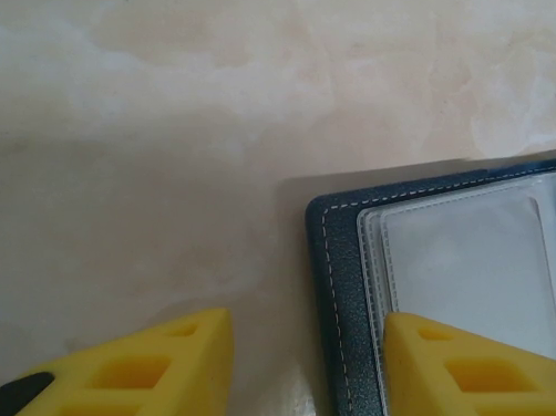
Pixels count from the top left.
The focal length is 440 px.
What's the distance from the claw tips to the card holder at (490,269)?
approximately 5.6 cm

